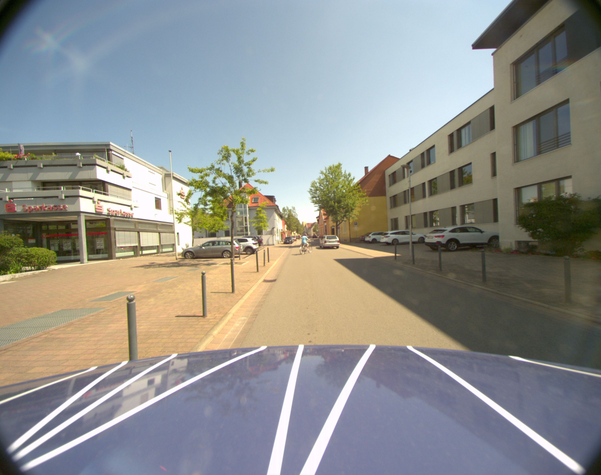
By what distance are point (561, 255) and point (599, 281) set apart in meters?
3.76

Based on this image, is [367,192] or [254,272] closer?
[254,272]

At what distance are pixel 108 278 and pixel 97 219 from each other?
30.2ft

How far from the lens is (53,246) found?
16.2 m

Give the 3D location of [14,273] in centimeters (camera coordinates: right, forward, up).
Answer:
(-1433, 1053, -166)

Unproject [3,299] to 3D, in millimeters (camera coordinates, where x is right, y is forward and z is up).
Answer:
(-9087, 6434, -1816)

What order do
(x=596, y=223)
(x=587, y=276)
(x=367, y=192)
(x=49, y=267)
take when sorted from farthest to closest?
1. (x=367, y=192)
2. (x=49, y=267)
3. (x=596, y=223)
4. (x=587, y=276)

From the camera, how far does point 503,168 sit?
11.7m

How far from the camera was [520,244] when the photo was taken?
11251 millimetres

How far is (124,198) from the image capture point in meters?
17.7

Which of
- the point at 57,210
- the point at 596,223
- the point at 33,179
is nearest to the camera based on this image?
the point at 596,223

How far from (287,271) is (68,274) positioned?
11.4 meters

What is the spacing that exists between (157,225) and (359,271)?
2188cm

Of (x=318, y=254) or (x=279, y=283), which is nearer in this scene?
(x=279, y=283)

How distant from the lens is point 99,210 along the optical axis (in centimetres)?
1516

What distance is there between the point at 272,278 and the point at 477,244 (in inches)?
504

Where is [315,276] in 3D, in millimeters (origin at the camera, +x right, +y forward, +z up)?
(573, 8508, -1488)

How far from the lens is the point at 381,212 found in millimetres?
32878

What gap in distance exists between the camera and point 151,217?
68.7 feet

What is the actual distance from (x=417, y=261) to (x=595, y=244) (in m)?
6.20

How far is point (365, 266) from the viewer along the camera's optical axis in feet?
34.0

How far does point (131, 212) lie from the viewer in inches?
722
